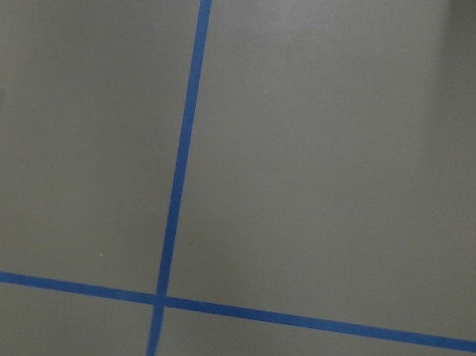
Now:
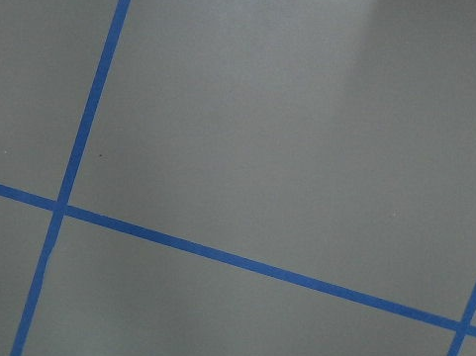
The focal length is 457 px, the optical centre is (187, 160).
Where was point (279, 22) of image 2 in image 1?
[346, 85]
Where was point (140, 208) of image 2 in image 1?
[238, 290]
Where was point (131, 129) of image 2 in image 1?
[217, 213]
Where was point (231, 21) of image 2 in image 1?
[297, 93]
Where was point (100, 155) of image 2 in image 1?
[191, 244]
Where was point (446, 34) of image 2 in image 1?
out of view
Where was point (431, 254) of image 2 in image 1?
out of view
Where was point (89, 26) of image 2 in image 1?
[162, 123]
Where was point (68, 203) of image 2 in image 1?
[167, 294]
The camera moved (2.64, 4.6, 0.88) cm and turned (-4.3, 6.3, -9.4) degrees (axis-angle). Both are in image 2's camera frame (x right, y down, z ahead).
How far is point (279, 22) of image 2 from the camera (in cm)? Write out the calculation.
In image 1: (346, 85)
Lens distortion: small
Without the rotation = (346, 85) rotated by (4.3, -6.3, 9.4) degrees = (306, 75)
Shift in y = 75 − 22 = 53 px
Pixels from centre = 75 − 160 = -85 px
Depth = (focal length × move down − pixels from centre × move ahead) ÷ shift = (457 × 4.6 − (-85) × 0.88) ÷ 53 = (2102.2 − (-74.8)) ÷ 53 = 2177 ÷ 53 = 41.1 cm
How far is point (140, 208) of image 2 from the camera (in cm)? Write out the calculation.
In image 1: (238, 290)
Lens distortion: small
Without the rotation = (238, 290) rotated by (4.3, -6.3, 9.4) degrees = (169, 256)
Shift in y = 256 − 208 = 48 px
Pixels from centre = 256 − 160 = 96 px
Depth = (focal length × move down − pixels from centre × move ahead) ÷ shift = (457 × 4.6 − 96 × 0.88) ÷ 48 = (2102.2 − 84.48) ÷ 48 = 2017.72 ÷ 48 = 42.0 cm
